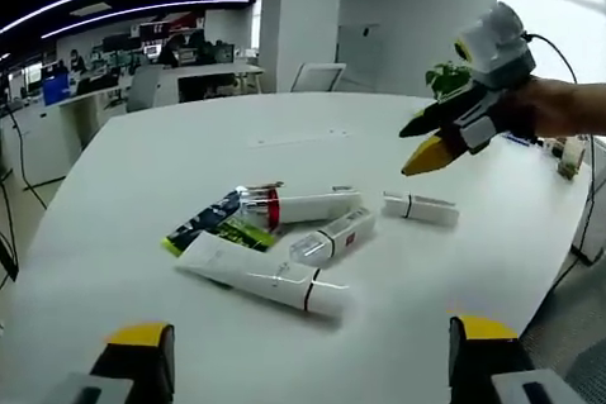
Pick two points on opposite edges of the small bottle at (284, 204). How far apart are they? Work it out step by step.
True size ≈ 15.7 cm
Endpoints: (242, 211), (359, 193)
Size in pixels = √((359 − 242)² + (211 − 193)²) = 118 px
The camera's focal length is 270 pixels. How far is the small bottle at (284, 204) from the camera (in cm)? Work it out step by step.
Distance from the camera = focal length × true size / size in pixels = 270 × 15.7 / 118 = 35.9 cm
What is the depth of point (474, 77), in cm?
22.6
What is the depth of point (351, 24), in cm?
324.8
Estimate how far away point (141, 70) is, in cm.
165.5
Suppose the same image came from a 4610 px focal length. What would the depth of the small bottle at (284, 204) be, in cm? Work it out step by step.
Distance from the camera = focal length × true size / size in pixels = 4610 × 15.7 / 118 = 613.4 cm
